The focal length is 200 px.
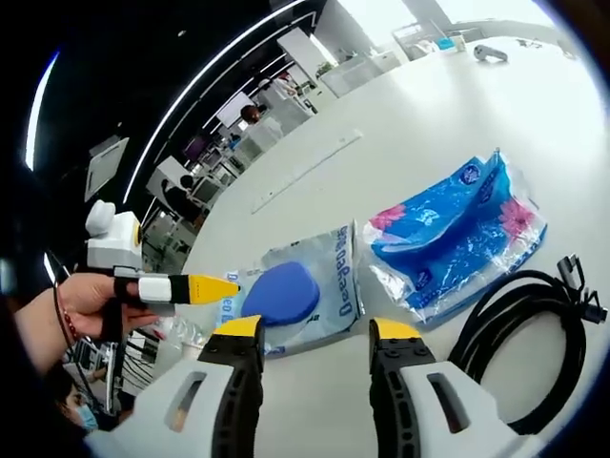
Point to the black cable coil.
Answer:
[529, 329]

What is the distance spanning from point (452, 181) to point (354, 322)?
0.497 ft

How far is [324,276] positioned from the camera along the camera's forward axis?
186 millimetres

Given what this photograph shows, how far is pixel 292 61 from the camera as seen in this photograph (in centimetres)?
396.4

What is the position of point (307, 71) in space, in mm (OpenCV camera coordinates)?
(-189, -4221, 4002)

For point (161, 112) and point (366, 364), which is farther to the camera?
point (161, 112)

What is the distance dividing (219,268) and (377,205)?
13.47 inches

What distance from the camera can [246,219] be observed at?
457 mm

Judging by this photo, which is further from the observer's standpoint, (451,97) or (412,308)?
(451,97)

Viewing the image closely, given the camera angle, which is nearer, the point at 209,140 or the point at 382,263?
the point at 382,263

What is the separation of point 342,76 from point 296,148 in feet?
3.372

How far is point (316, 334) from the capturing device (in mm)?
150

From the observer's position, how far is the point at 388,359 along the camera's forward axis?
0.067 m

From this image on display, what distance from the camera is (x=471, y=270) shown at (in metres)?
0.102

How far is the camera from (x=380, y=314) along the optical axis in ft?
0.446

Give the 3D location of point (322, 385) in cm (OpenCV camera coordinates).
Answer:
(0.6, 11.9, 12.4)

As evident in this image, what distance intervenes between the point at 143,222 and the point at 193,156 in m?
2.586

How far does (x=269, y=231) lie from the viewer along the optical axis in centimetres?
33.9

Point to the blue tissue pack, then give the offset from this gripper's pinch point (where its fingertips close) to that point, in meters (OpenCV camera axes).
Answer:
(457, 234), offset (0.087, -0.054, -0.015)
